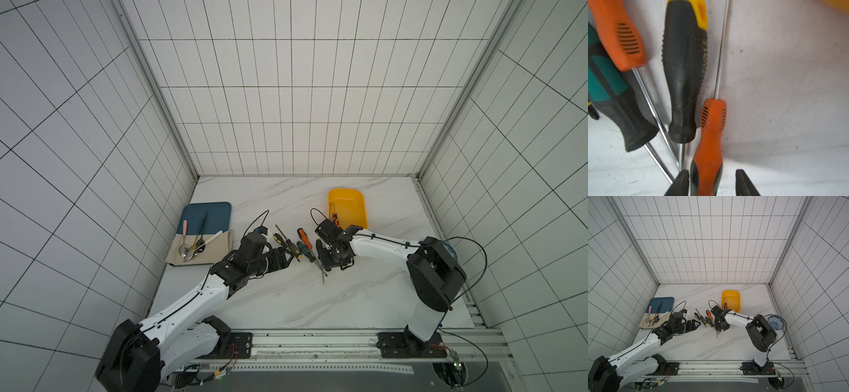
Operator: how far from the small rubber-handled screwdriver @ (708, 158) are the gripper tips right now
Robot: 2.0 cm
